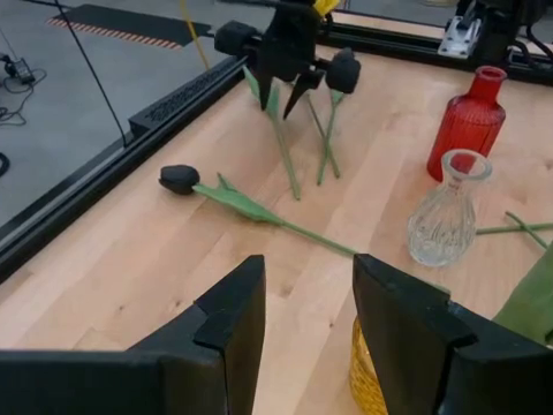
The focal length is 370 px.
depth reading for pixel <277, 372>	11.5 in.
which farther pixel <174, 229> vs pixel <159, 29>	Pixel <159, 29>.
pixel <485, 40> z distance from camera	23.9 in.
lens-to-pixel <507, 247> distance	14.8 in.
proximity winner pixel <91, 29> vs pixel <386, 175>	Pixel <386, 175>.
